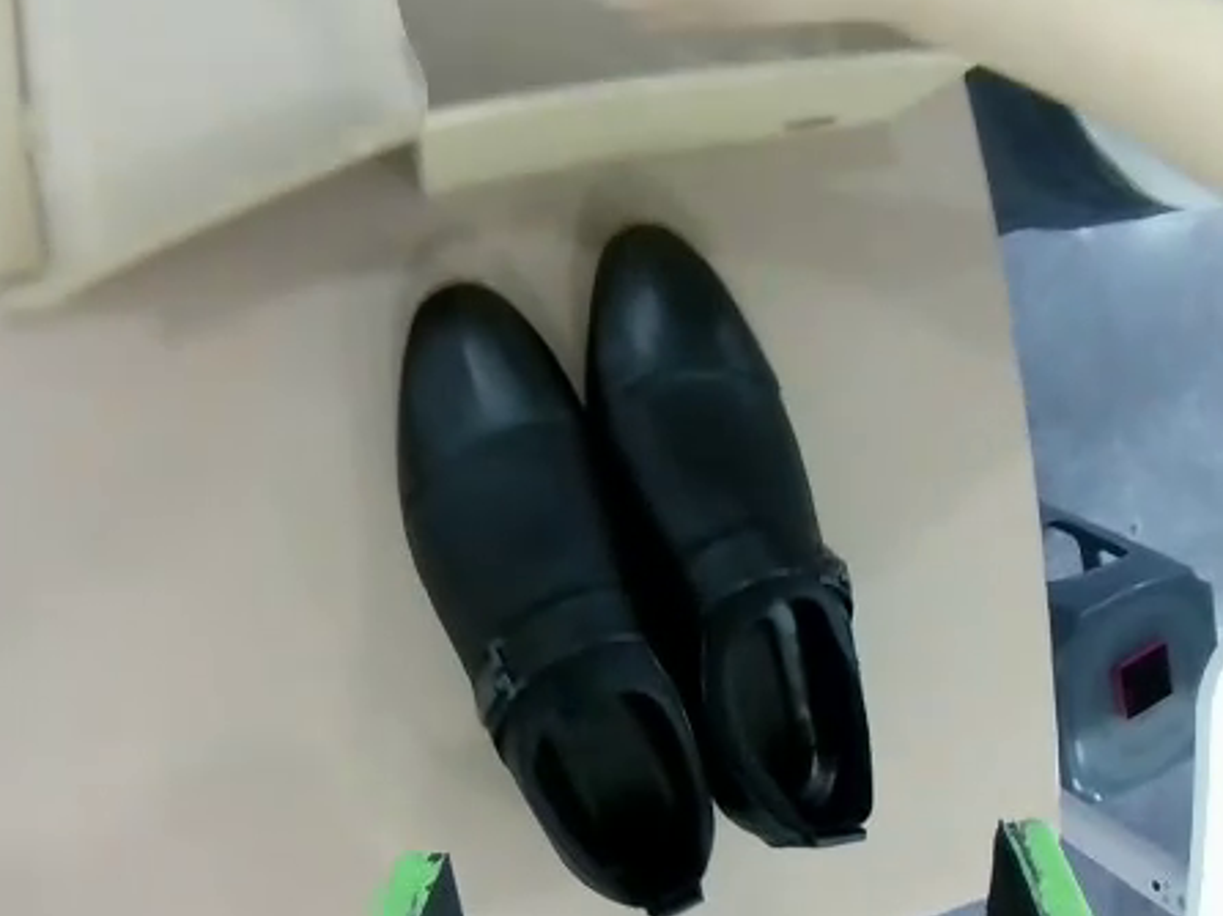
(1) The brown cardboard shoebox seen at 149,75 is fixed in place; which horizontal direction should the black dress shoe seen at 503,514 be shifted to reach it?
Solution: left
(2) Down or up: in the picture, where is the brown cardboard shoebox seen at 149,75 compared with the black dress shoe seen at 503,514?
Solution: up
